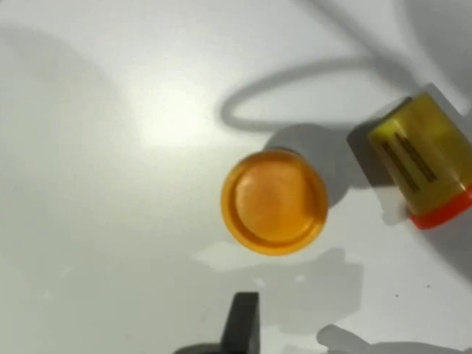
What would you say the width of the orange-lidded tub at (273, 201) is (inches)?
2.0 in
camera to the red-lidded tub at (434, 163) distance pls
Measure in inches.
9.9 in
